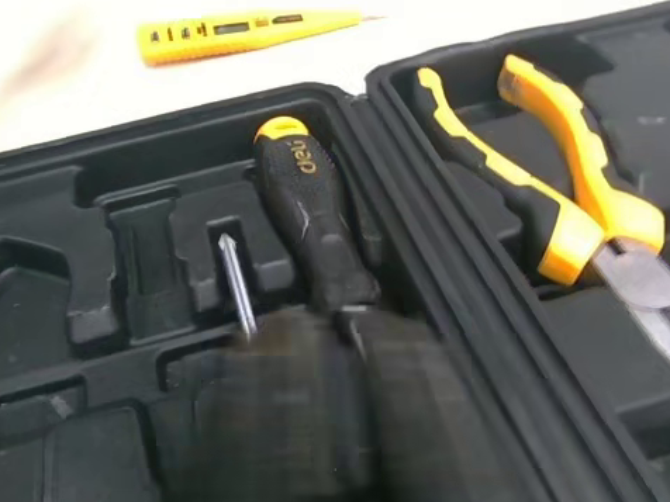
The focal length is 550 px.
Of the pair the tester pen near x=241, y=28 and the spot at x=617, y=170, the one farther out is the tester pen near x=241, y=28.
The range from the camera to the spot at x=268, y=412 is 7 centimeters.
From the viewpoint of this photo, the spot at x=524, y=346 is 13 centimeters away.
The distance from the spot at x=617, y=170 to the tester pen near x=241, y=28 is 18 centimeters.
The spot at x=168, y=30 is at a depth of 26 centimeters.
